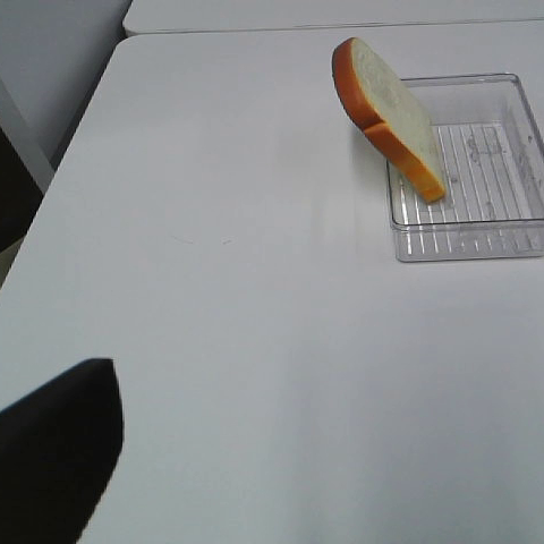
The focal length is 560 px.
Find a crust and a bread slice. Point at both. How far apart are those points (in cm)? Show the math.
Crust: at (350, 93), depth ≈ 42.2 cm
Bread slice: at (381, 104), depth ≈ 44.0 cm
Difference in the image plane ≈ 2.5 cm
Depth difference = 44.0 − 42.2 = 1.8 cm
Distance = √(difference in the image plane² + depth difference²) = √(2.5² + 1.8²) = 3.1 cm
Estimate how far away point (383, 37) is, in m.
0.68
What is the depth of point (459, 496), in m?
0.34
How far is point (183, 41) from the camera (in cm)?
68.9
